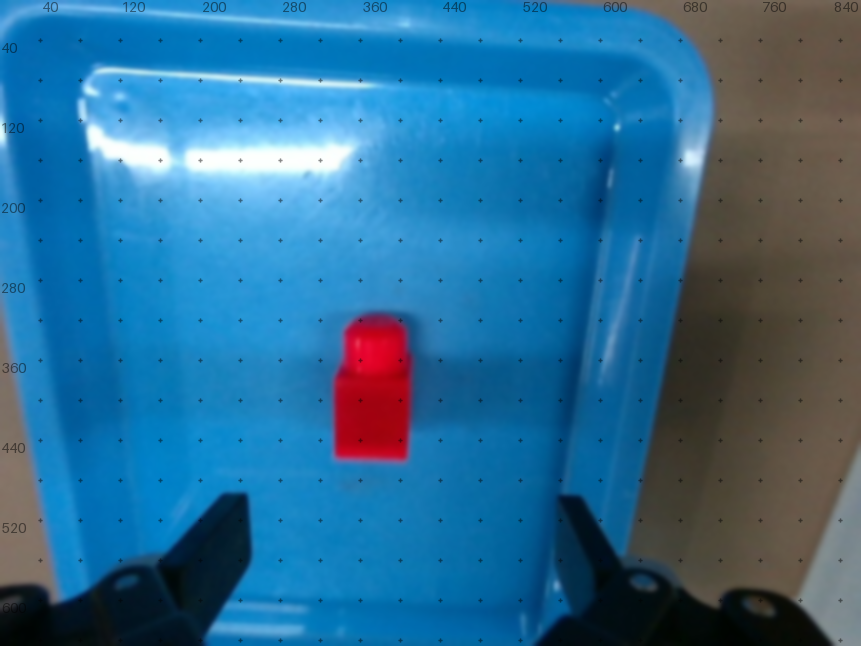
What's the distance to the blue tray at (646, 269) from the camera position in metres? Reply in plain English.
The estimated depth of the blue tray at (646, 269) from the camera is 0.205 metres.
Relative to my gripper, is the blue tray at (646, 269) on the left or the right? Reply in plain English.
Relative to the end effector, the blue tray at (646, 269) falls on the right.
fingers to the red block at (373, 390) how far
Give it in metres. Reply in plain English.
From the fingertips, the distance to the red block at (373, 390) comes to 0.062 metres.
